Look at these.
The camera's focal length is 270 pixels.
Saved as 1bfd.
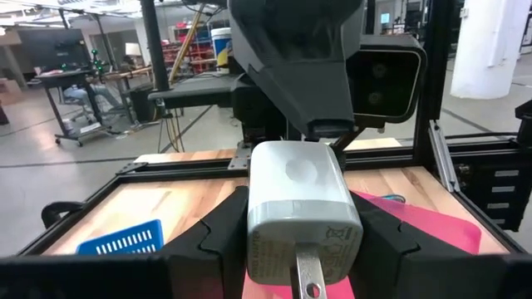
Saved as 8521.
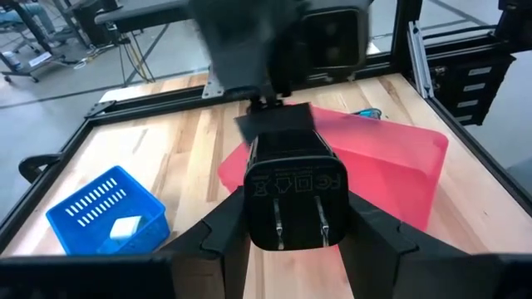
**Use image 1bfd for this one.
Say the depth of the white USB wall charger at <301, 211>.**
The depth is 0.07 m.

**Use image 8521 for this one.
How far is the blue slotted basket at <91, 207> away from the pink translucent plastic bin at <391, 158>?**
roughly 0.47 m

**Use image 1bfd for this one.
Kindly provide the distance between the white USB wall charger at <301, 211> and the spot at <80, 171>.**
Roughly 3.38 m.

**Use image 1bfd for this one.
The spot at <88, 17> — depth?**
Roughly 3.77 m.

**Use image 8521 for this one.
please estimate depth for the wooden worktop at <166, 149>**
Depth: 0.53 m.

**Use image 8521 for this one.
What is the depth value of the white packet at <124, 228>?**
Estimated at 0.36 m.

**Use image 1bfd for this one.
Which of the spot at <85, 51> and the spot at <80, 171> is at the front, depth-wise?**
The spot at <80, 171>.

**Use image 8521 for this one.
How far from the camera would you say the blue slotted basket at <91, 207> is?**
Looks like 0.41 m.

